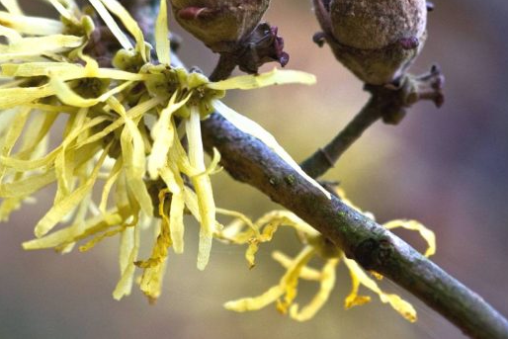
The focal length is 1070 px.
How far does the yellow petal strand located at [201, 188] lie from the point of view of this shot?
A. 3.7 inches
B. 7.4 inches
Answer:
A.
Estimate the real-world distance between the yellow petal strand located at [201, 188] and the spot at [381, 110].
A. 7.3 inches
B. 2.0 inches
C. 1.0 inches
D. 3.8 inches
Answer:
C.
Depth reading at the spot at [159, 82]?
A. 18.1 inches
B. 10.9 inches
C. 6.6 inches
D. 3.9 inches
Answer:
D.
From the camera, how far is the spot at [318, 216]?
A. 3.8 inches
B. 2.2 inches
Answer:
A.
